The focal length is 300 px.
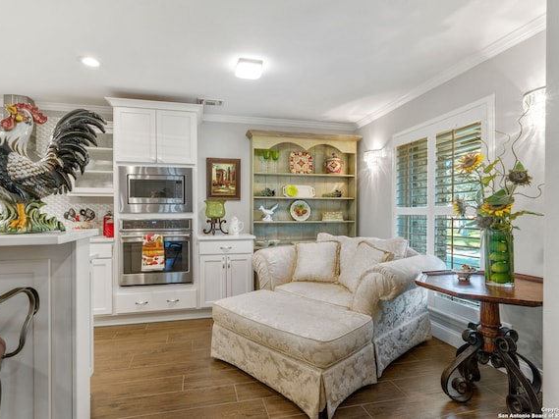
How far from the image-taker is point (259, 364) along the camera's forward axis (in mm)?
2015

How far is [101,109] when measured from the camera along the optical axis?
3386mm

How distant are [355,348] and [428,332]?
1.25m

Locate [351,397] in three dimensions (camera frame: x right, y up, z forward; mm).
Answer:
(453, -1201, 1906)

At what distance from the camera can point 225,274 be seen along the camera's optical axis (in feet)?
11.0

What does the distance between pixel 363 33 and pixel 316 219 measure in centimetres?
251

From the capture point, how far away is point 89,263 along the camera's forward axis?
1.55m

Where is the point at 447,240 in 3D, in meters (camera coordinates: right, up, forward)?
(1.54, -0.29, 2.78)

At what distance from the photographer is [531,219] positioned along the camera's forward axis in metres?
2.10

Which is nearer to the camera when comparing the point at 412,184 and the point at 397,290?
the point at 397,290

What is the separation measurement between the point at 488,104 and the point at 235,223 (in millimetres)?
2687

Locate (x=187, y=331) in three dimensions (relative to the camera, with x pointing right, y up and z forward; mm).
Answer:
(-937, -1233, 2963)

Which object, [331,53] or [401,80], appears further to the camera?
[401,80]

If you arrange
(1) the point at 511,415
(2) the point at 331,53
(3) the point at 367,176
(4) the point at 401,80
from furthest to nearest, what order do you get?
(3) the point at 367,176 > (4) the point at 401,80 > (2) the point at 331,53 > (1) the point at 511,415

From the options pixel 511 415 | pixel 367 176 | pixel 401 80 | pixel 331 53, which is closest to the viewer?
pixel 511 415

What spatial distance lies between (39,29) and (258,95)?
1.91m

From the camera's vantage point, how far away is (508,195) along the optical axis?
1.83 m

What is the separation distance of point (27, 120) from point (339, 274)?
253 centimetres

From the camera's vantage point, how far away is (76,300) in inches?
50.1

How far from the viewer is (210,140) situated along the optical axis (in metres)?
3.84

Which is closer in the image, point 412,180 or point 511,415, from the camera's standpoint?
point 511,415

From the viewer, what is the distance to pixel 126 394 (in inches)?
73.9

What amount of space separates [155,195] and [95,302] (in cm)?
125
